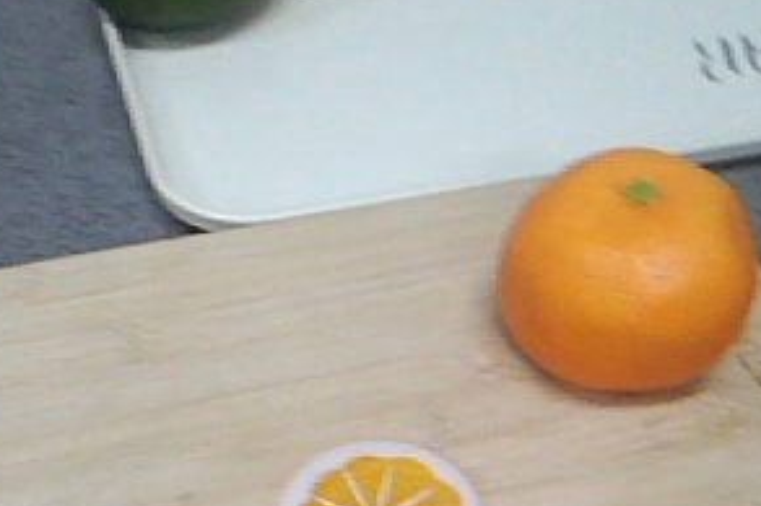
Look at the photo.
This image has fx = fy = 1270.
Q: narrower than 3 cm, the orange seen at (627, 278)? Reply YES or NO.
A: NO.
